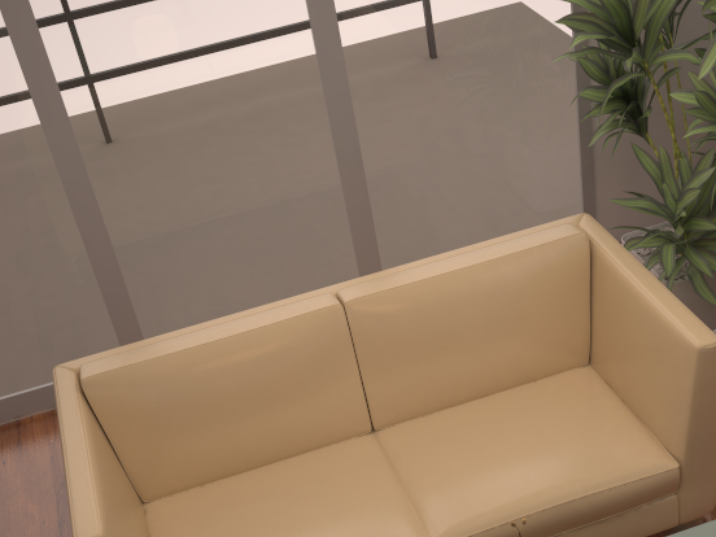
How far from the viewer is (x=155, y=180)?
14.4 feet

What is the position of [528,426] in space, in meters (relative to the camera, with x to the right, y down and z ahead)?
(0.52, 0.48, 3.46)

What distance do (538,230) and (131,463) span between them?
4.85 ft

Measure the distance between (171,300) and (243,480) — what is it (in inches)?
52.3

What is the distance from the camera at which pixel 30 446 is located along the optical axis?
14.8 feet

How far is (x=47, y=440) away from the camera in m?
4.54

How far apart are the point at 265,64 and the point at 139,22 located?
467mm

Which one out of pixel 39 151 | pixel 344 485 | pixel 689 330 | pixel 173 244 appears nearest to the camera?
pixel 689 330

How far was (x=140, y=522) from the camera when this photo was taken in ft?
10.9

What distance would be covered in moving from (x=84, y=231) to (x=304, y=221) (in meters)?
0.85

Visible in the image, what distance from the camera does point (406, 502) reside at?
328 cm

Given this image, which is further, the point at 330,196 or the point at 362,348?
the point at 330,196

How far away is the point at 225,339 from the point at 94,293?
1316 mm

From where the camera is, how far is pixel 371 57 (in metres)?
4.42

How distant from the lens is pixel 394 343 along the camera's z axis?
3.51 metres

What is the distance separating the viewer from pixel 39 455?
446cm

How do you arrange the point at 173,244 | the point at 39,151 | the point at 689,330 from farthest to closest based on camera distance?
1. the point at 173,244
2. the point at 39,151
3. the point at 689,330

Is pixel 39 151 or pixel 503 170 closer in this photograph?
pixel 39 151

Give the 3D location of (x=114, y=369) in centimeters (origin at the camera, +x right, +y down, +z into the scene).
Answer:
(-70, 29, 334)

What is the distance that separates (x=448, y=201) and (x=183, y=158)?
1101 mm

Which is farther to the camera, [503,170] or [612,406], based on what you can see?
[503,170]

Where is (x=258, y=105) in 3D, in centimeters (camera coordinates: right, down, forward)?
(-36, -60, 439)

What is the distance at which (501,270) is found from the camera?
353 centimetres
